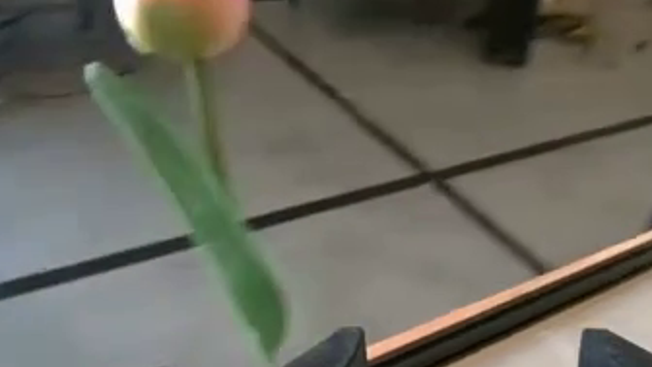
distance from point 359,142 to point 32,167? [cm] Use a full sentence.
The real-world distance between point 359,142 and point 32,167 is approximately 116 cm.
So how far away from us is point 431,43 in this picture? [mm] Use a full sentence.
Point 431,43 has a depth from the camera of 3599 mm.
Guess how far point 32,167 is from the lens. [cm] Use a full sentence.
Point 32,167 sits 229 cm from the camera.
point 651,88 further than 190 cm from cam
Yes
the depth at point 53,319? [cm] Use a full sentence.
The camera is separated from point 53,319 by 167 cm.
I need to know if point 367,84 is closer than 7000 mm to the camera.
Yes
